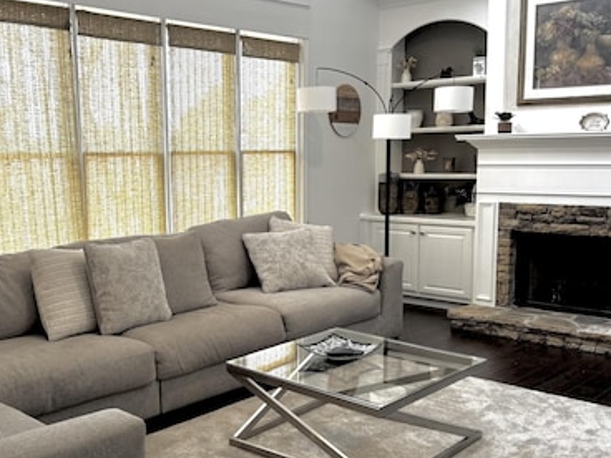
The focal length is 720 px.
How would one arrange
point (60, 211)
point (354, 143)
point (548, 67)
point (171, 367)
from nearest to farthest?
point (171, 367) → point (60, 211) → point (548, 67) → point (354, 143)

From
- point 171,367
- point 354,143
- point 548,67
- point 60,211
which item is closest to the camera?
point 171,367

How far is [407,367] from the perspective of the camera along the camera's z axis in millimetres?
3396

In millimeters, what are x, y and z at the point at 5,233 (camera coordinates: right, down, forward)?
(-1769, 23, 4101)

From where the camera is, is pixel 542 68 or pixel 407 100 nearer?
pixel 542 68

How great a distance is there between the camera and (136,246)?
395 cm

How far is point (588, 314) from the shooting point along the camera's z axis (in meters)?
5.67

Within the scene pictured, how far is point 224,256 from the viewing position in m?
4.74

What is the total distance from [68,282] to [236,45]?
8.54 feet

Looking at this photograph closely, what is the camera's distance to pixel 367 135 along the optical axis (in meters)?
6.82

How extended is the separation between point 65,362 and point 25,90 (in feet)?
6.06

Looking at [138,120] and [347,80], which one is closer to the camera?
[138,120]

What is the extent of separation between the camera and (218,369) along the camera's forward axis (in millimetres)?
3855

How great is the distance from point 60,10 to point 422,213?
3.75m

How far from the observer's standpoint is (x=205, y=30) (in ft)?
17.2

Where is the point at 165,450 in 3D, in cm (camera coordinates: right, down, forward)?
(-65, 102, 326)

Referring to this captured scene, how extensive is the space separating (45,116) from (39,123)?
2.5 inches

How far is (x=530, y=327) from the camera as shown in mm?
5307

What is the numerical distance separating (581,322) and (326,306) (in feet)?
6.59

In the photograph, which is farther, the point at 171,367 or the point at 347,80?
the point at 347,80

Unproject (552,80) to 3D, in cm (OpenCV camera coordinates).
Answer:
(182, -110, 561)

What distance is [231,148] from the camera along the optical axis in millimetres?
5555

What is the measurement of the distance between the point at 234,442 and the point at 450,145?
14.2 feet
